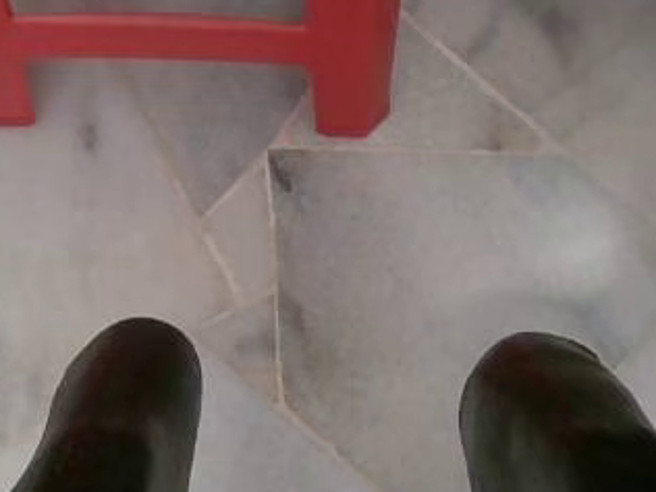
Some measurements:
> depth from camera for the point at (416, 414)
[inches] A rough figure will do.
26
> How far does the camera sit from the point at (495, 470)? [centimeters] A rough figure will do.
9
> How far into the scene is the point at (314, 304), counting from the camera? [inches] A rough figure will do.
26
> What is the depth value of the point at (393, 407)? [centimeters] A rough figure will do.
65
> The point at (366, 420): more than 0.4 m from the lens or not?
Yep.
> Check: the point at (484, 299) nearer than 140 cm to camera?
Yep.
